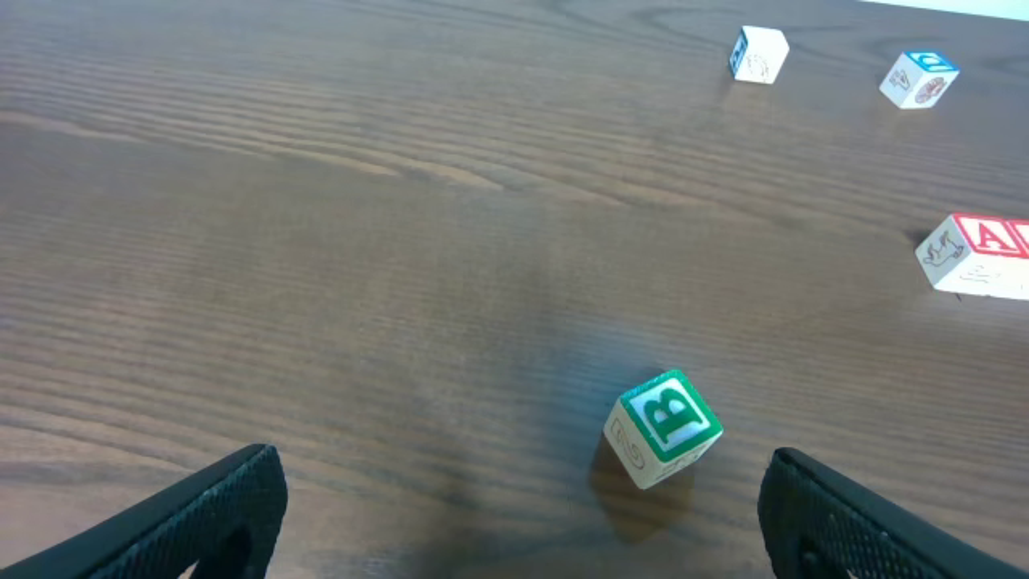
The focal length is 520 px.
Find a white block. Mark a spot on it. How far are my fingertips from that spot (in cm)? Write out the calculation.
Where the fingertips would meet: pixel (514, 474), depth ≈ 9.5 cm
White block: pixel (762, 47), depth ≈ 38.0 cm
Ahead = object depth - fingertip depth = 38.0 - 9.5 = 28.5 cm
Right of the fingertips ≈ 18.0 cm
Down from the fingertips ≈ -21.1 cm
Total distance = sqrt(ahead^2 + right^2 + down^2) = sqrt(28.5^2 + 18.0^2 + (-21.1)^2) = 39.8 cm
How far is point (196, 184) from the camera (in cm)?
29.0
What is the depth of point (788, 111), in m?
0.380
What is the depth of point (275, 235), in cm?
27.2
